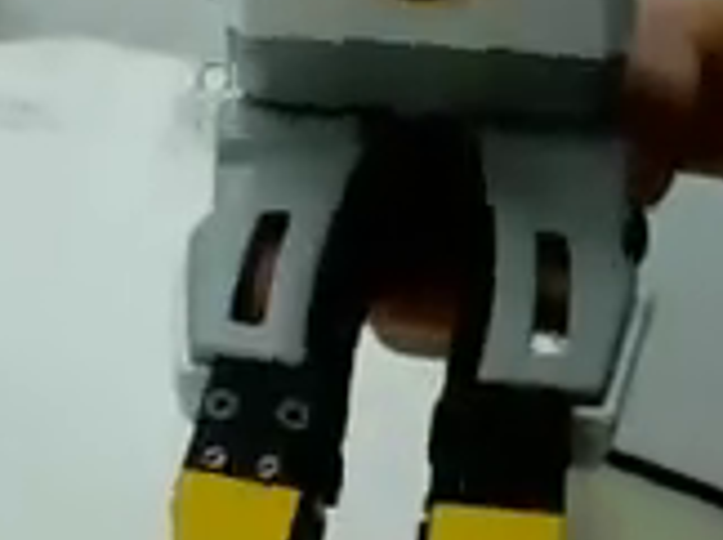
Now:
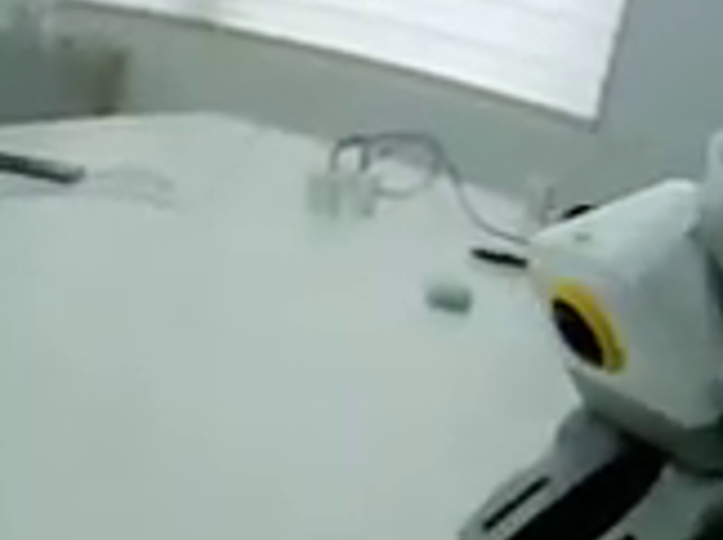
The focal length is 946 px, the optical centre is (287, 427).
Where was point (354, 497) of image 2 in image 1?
hidden
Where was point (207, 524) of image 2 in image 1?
[73, 436]
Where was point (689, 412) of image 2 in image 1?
moved
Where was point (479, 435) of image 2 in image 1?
hidden
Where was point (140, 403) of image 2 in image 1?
[6, 322]
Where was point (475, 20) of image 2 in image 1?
out of view
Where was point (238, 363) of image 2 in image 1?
[103, 281]
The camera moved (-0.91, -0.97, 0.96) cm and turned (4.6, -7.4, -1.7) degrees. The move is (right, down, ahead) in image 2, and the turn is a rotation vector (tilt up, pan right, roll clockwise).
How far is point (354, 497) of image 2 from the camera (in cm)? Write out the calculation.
Same point in image 1: hidden, so can't triangulate
Estimated depth ≈ 61.3 cm
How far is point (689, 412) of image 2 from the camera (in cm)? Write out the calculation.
Same point in image 1: it moved, so can't triangulate
Estimated depth ≈ 22.8 cm
